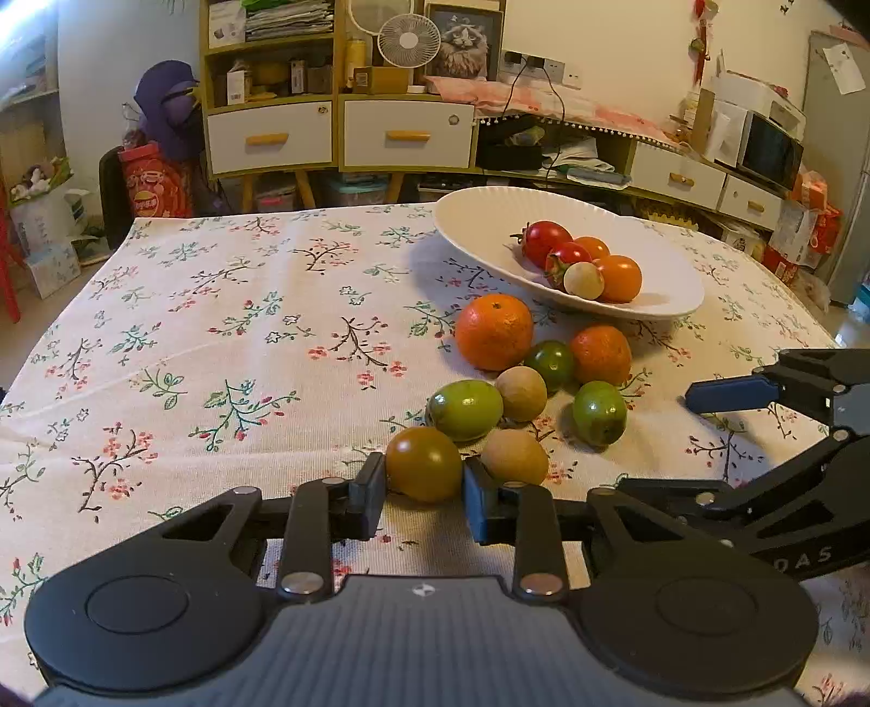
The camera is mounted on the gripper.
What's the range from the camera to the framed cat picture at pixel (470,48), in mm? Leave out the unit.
1011
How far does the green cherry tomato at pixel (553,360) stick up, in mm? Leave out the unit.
20
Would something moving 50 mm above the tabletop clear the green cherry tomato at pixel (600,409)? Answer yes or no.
yes
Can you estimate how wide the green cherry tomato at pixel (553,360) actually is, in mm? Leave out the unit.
25
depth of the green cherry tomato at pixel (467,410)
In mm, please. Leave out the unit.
171
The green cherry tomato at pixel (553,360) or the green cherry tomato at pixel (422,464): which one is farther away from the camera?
green cherry tomato at pixel (553,360)
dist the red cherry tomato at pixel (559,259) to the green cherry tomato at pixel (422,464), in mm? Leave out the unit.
182
